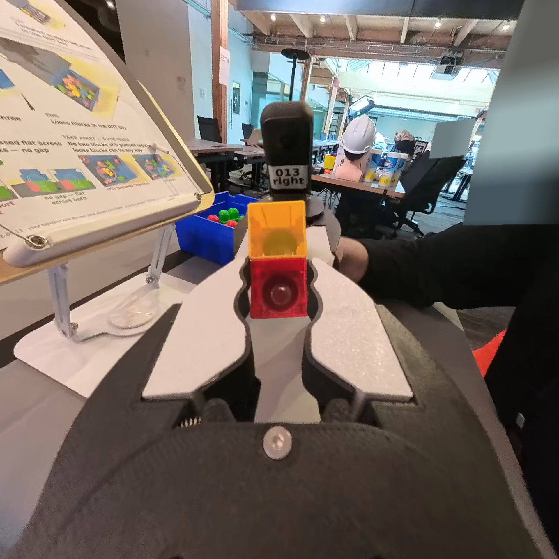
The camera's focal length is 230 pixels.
[request] Work out how far the orange block at (277,230) is from the camera's viewpoint. Answer in cm. Digits only.
[reply] 12.7
[request] How far do you reckon the red block at (278,287) is from the orange block at (277,230) in cm? Digits only.
[reply] 3.1
[request] Would you say the blue bin at (205,239) or the red block at (278,287) is farther from the camera?
[reply] blue bin
